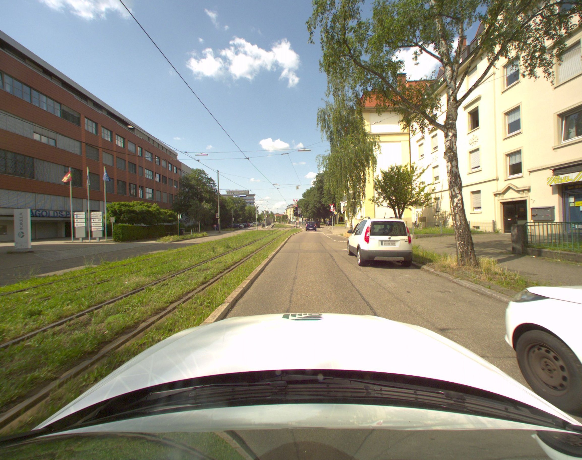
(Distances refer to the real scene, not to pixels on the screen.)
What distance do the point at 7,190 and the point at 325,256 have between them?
122 ft

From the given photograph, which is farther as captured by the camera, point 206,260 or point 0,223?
point 0,223

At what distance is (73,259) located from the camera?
13.6m

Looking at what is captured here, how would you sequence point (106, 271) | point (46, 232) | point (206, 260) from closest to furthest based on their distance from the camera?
point (106, 271)
point (206, 260)
point (46, 232)

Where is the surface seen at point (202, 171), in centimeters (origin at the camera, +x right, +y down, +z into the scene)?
(-1942, -1264, 5420)

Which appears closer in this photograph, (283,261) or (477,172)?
(283,261)

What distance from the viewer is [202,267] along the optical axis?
8.37m

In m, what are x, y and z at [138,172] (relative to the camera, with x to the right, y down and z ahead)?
(-32.67, -12.10, 53.10)

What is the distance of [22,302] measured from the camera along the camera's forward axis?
532 centimetres

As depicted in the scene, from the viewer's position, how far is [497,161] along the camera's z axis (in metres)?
16.5

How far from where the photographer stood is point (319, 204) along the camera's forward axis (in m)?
74.2

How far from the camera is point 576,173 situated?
37.0 feet

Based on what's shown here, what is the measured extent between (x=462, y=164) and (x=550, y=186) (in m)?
8.00

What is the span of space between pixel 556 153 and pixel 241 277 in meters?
17.6

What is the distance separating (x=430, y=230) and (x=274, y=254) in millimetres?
13523

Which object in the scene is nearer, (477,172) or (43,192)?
(477,172)

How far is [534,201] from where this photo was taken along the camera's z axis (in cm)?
1394

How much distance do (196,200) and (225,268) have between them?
4593 cm

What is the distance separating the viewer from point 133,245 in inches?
833

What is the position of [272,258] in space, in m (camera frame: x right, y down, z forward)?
(-0.77, 1.14, 10.16)

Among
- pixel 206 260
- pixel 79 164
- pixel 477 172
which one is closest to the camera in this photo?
pixel 206 260

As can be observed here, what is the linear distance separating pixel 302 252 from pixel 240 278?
6.03 meters

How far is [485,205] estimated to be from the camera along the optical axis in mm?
17888
